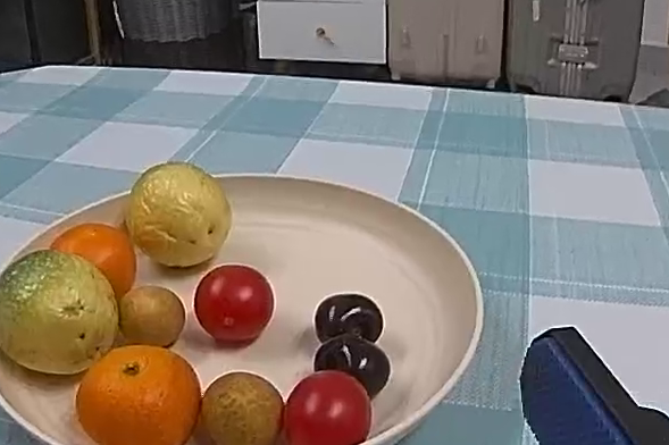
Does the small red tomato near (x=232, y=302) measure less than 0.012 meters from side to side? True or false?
False.
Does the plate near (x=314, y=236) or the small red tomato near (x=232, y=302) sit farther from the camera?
plate
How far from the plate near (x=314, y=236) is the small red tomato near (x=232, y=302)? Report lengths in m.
0.079
